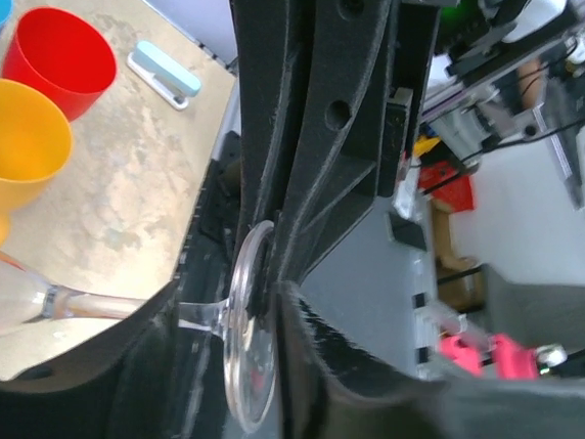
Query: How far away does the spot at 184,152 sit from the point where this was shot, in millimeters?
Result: 622
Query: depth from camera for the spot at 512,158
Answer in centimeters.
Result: 309.7
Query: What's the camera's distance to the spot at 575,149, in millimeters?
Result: 714
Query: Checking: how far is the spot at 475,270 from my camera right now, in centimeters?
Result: 239.1
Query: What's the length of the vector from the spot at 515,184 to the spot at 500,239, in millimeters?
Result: 416
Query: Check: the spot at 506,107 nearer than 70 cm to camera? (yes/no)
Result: No
